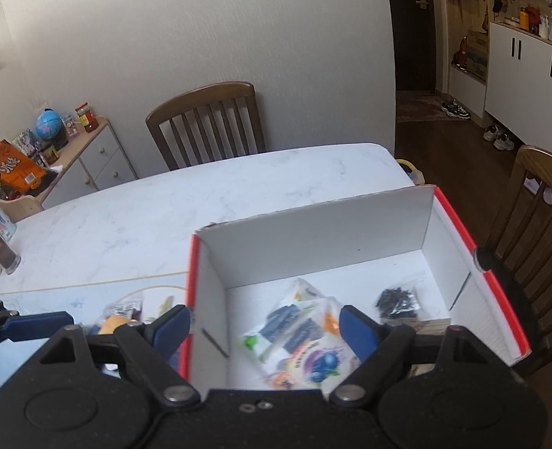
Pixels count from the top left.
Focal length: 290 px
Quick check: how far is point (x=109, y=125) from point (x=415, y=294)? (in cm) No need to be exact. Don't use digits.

One hundred thirty-four centimetres

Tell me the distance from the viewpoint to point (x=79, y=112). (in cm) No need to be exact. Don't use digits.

Ninety-eight centimetres

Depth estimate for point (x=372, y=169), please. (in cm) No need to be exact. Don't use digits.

Fifty centimetres

